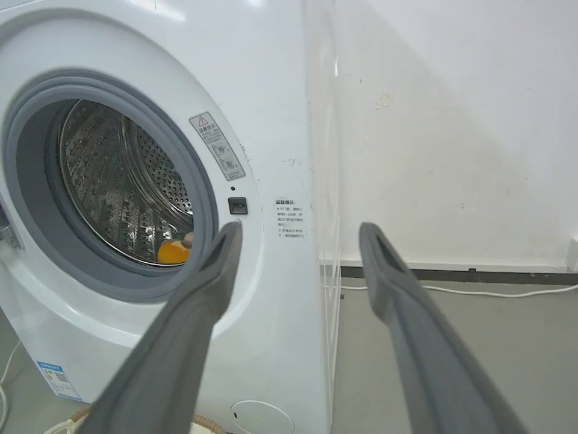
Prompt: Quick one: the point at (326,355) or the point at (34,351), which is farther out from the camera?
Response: the point at (34,351)

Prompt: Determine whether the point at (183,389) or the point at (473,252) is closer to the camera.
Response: the point at (183,389)

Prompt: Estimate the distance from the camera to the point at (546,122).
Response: roughly 26.8 inches

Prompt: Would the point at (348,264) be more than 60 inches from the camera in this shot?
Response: no

